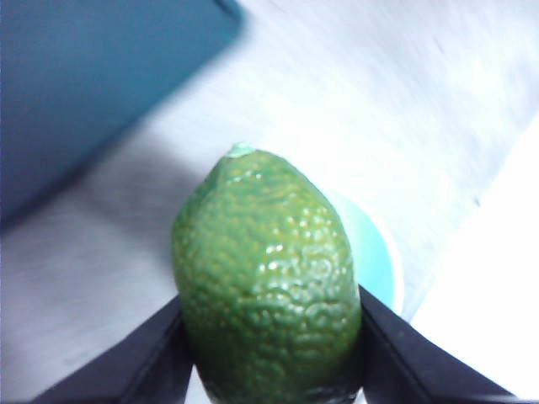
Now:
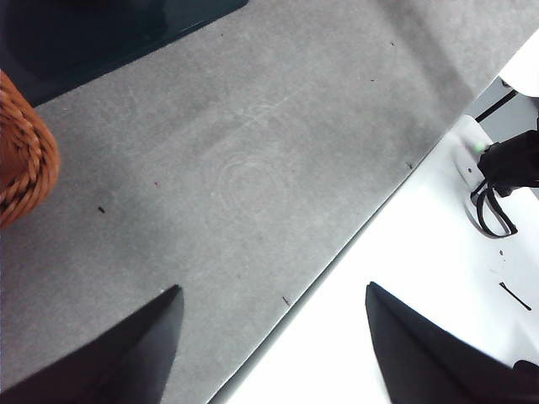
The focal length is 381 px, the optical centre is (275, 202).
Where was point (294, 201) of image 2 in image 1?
hidden
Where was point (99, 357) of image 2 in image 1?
on the gripper
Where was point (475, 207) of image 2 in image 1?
out of view
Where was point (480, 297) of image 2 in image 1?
out of view
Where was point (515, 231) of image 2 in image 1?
out of view
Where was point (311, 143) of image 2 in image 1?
hidden
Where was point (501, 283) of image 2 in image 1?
out of view
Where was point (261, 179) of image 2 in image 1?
hidden
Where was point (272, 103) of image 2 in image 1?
hidden
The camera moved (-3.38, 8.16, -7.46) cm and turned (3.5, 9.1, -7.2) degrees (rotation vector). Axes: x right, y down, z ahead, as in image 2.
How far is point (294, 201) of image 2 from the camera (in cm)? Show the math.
In image 1: hidden, so can't triangulate
Depth by eye: about 35.0 cm
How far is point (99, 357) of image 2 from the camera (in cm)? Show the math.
In image 1: it moves with the camera, so can't triangulate
Depth by eye: about 8.0 cm
